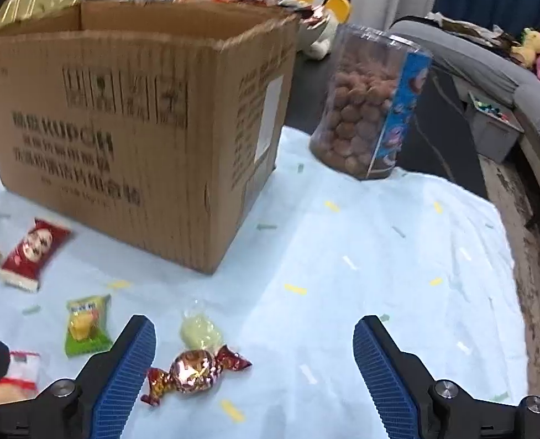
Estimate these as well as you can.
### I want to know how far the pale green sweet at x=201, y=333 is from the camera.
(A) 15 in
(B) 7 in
B

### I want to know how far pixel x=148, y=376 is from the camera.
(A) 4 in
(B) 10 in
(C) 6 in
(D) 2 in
C

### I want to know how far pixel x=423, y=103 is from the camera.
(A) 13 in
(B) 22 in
B

